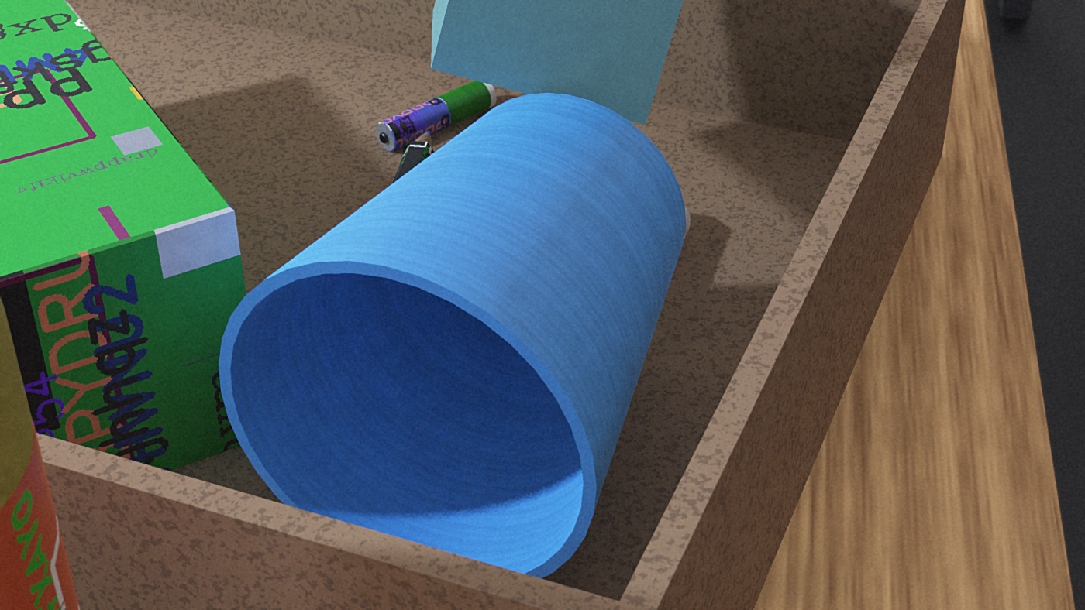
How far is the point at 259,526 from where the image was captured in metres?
0.31

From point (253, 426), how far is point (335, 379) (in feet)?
0.10

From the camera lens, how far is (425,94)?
1.925ft

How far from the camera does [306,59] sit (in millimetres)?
608

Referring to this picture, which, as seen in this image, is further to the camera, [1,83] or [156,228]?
[1,83]

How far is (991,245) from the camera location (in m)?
0.52

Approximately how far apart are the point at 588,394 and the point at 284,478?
3.41 inches

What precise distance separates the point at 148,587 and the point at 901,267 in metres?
0.26

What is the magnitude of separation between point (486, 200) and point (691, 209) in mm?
164

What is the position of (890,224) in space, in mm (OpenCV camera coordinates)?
(97, -23, 473)

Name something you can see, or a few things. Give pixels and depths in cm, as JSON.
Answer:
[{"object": "cup", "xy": [434, 379], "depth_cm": 43.6}]

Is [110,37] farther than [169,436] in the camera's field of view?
Yes

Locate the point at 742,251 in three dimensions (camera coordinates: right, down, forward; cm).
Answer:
(6.0, -1.6, 50.9)

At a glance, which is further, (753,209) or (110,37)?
(110,37)

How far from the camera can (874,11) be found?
530 mm

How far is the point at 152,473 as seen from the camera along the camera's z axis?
1.065 feet

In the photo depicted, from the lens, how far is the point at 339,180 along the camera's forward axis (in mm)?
543

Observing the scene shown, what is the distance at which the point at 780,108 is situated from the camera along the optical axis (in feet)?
1.84
